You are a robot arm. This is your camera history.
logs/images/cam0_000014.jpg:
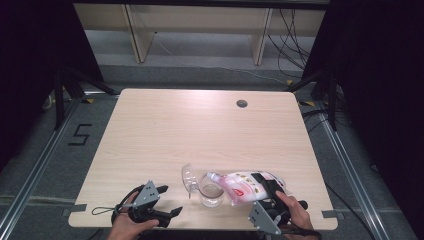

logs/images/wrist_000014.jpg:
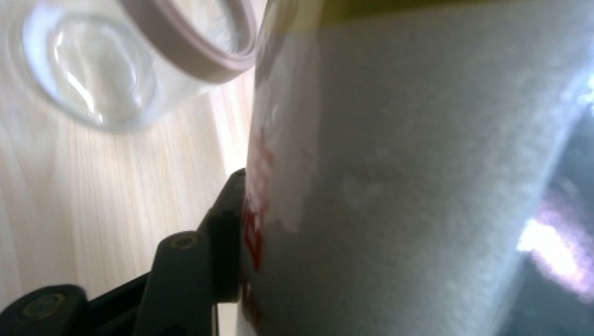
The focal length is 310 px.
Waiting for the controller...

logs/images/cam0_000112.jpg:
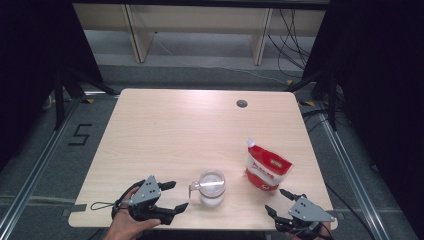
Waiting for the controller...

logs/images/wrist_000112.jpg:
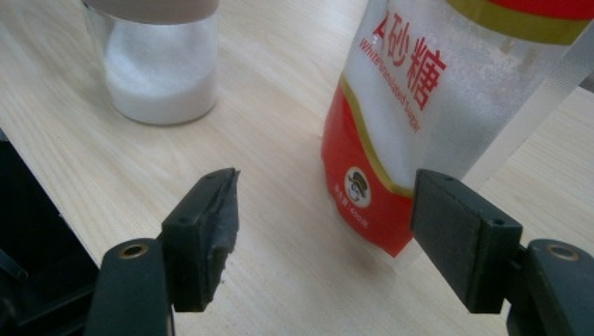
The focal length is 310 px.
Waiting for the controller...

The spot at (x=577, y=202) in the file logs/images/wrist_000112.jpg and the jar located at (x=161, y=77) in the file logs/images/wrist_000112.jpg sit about 34 centimeters from each other.
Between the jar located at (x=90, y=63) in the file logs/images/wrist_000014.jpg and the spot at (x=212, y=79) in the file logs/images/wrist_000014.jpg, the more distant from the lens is the jar located at (x=90, y=63) in the file logs/images/wrist_000014.jpg.
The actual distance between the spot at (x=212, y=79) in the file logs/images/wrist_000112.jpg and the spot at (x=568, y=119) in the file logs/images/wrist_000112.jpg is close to 41 centimeters.
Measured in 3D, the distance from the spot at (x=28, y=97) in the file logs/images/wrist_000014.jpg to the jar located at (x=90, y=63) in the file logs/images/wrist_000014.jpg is 4 centimeters.
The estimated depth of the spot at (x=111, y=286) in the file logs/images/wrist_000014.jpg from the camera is 16 centimeters.
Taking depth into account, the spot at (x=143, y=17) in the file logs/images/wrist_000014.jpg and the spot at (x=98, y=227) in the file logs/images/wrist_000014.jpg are 11 centimeters apart.
